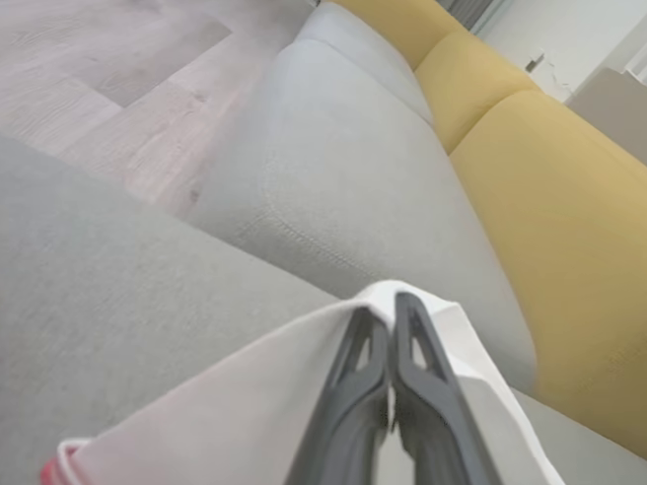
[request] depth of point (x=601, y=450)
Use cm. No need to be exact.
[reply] about 57 cm
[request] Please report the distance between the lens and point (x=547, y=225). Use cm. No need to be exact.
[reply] about 100 cm
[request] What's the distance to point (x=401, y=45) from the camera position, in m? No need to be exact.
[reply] about 2.77 m
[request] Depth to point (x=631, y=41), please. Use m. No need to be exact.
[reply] about 1.70 m
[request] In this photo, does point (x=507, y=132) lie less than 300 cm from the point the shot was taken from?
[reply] yes
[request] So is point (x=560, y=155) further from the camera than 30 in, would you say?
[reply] yes
